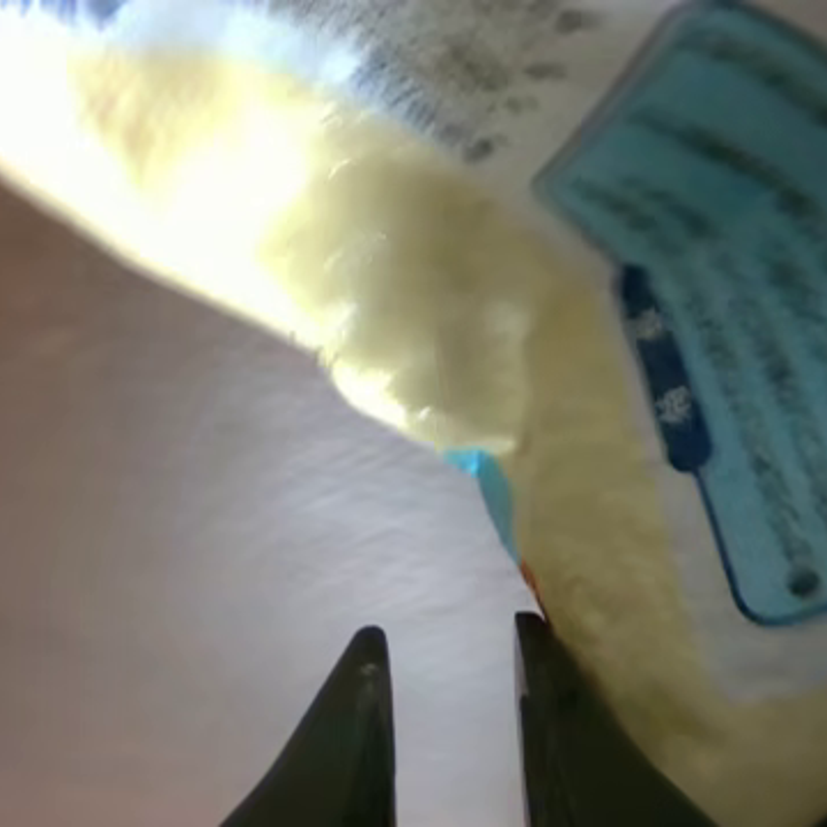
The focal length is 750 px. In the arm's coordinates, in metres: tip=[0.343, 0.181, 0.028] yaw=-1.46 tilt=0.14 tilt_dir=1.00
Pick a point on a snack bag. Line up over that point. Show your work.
Snack bag: pixel (635, 242)
Going straight down, the gripper lands at: (452, 536)
Error right in the image: about 0.025 m
Error up in the image: about 0.053 m
Image right, in the arm's axes = (cos(yaw), sin(yaw)) = (cos(-1.46), sin(-1.46)) = (0.111, -0.994)
Image up, in the arm's axes = (-sin(yaw), cos(yaw)) = (0.994, 0.111)
Move = error right * image right + error up * image up = 0.025 * (0.111, -0.994) + 0.053 * (0.994, 0.111) = (0.055, -0.019) m
New position = tip + move = (0.343, 0.181) + (0.055, -0.019) = (0.398, 0.162) m
Distance to move = sqrt(0.055^2 + (-0.019)^2) = 0.058 m
Lined up already (within 0.02 m)? 0.058 >= 0.02, so no
